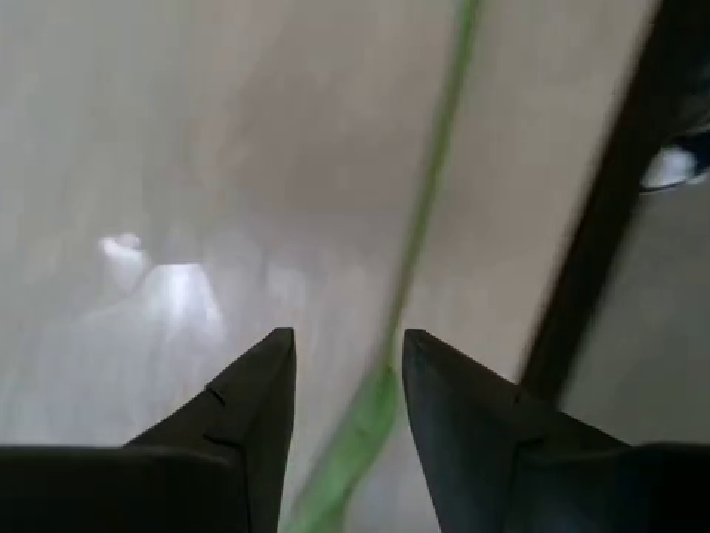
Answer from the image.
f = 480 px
Estimate the extra distance from the camera to the point at (330, 310) compared with the point at (142, 24). Measure in meters. Roughly is fine.
=> About 0.04 meters
The green stem at (410, 261) and the point at (163, 36): which of them is farther from the lens?
=> The green stem at (410, 261)
Distance of the point at (400, 200) from the lens? Measure in meters. Roughly is fine.
=> About 0.17 meters
